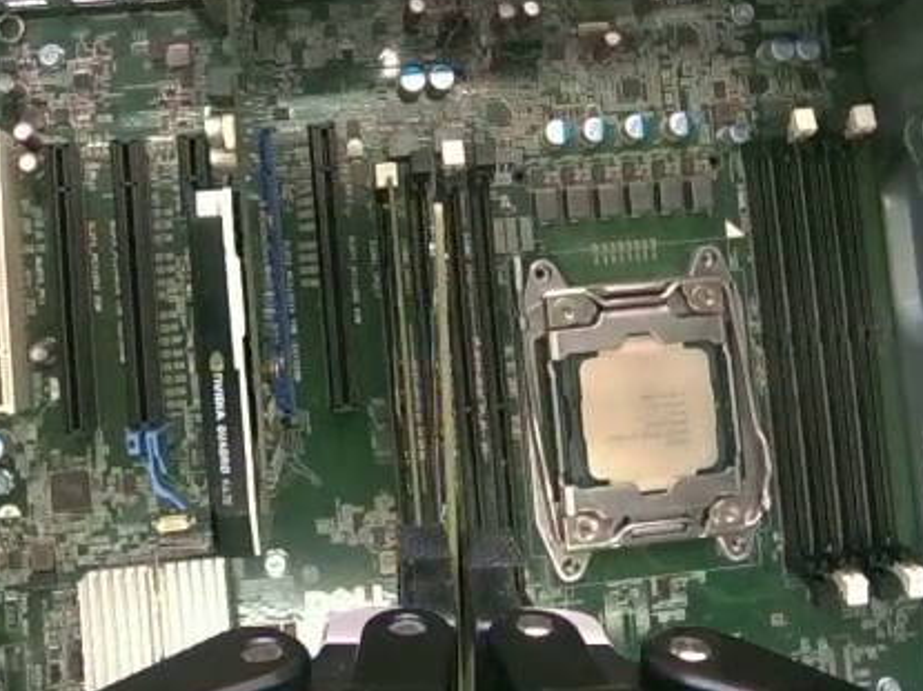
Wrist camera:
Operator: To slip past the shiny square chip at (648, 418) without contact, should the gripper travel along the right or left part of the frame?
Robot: Left
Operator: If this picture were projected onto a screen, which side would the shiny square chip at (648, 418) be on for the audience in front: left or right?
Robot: Right
